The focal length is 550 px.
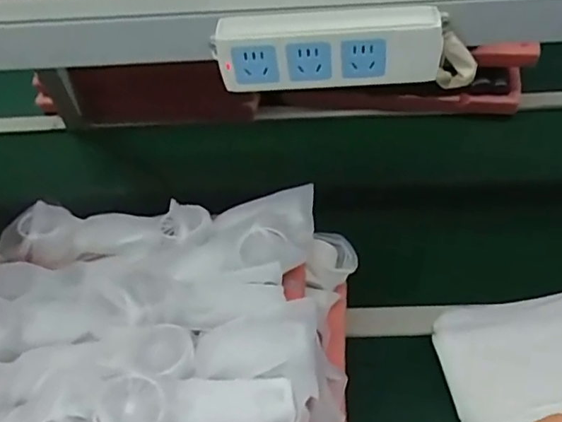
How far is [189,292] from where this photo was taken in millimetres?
526

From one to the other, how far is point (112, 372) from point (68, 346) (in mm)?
66

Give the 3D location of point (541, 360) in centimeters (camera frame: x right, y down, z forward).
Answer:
(31.2, 17.9, 64.2)

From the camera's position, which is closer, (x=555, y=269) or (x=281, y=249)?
(x=281, y=249)

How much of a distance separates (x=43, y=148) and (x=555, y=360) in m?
0.887

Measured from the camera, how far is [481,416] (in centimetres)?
62.6

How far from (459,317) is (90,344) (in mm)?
445

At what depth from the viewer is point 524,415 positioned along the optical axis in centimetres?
61.7

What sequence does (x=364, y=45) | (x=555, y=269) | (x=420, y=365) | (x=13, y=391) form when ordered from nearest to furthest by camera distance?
(x=364, y=45) → (x=13, y=391) → (x=420, y=365) → (x=555, y=269)

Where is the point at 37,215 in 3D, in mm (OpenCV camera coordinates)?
(-267, 5, 633)

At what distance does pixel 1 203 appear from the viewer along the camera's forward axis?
3.318 ft

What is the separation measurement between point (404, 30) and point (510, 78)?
64.2 cm

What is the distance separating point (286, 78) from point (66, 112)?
73.6 centimetres

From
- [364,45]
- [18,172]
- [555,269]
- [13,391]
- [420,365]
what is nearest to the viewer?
[364,45]

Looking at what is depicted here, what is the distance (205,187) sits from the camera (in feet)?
2.938

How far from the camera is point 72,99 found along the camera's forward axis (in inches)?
40.48

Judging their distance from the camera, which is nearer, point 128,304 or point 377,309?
point 128,304

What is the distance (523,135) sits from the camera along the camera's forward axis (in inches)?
39.22

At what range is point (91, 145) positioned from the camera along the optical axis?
1028 mm

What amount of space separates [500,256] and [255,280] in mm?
442

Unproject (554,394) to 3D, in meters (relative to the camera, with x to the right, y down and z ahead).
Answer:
(0.317, 0.212, 0.621)

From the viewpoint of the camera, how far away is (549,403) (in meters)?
0.616

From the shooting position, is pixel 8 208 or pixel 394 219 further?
pixel 8 208
